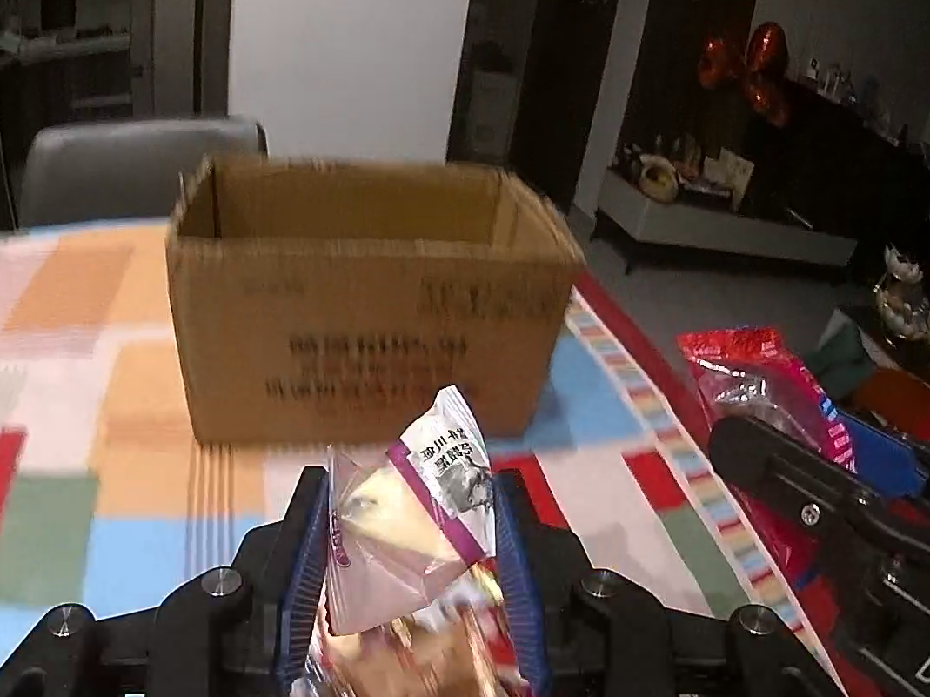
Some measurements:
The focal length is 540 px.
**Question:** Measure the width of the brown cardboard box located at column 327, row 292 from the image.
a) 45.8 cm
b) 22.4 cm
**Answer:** b

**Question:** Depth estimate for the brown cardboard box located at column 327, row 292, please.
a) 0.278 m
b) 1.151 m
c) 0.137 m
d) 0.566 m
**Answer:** a

